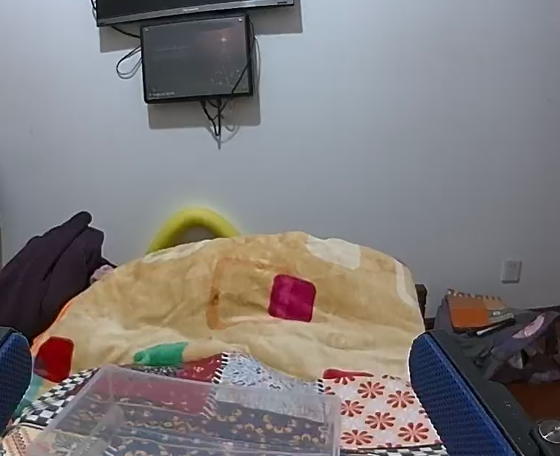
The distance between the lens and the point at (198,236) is 1.71 m.
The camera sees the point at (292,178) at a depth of 1.66 m.
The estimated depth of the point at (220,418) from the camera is 0.48 m.
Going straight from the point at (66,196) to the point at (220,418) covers 1.51 m.
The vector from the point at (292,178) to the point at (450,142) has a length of 0.62 m.
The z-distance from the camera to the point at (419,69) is 1.54 m.
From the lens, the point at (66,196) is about 1.71 m away.
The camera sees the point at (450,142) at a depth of 1.60 m.
